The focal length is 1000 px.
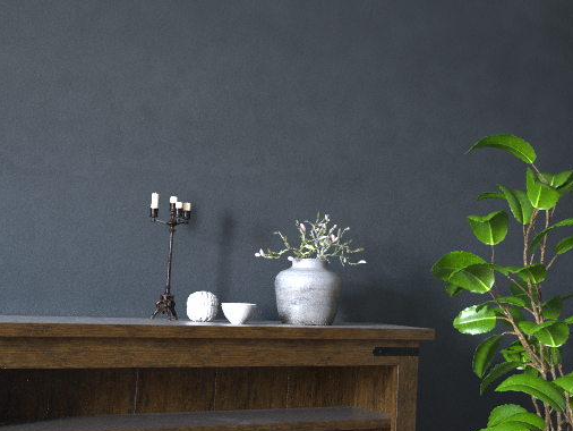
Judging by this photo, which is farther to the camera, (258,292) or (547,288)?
(547,288)

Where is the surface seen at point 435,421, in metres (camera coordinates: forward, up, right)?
(4.23, -0.86, 0.63)

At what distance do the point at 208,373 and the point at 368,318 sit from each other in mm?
733

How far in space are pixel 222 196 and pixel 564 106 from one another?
1.82 metres

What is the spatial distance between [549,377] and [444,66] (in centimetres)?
150

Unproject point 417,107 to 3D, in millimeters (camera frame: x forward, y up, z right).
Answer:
(4240, 461, 557)

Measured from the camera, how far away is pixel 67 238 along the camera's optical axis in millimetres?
3533

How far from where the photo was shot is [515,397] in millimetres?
4442

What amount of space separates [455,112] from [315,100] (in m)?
0.71

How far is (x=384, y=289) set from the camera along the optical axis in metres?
4.13

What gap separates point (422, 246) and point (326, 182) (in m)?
0.54

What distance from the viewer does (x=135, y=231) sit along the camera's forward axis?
3.65 metres

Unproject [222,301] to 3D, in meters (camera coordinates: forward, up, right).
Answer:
(3.79, -0.32, -0.23)

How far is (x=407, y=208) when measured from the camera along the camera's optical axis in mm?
4196

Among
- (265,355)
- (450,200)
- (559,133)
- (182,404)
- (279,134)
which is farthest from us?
(559,133)

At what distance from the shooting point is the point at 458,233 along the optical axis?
4.32 m

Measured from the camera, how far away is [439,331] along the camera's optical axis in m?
4.26

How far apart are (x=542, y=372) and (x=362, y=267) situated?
2.95ft

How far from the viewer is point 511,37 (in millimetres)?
4501

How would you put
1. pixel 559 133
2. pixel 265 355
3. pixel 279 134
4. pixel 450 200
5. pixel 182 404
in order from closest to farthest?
pixel 265 355 → pixel 182 404 → pixel 279 134 → pixel 450 200 → pixel 559 133

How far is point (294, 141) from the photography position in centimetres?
396

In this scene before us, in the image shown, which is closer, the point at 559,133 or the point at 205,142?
the point at 205,142

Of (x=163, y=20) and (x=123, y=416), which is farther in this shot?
(x=163, y=20)
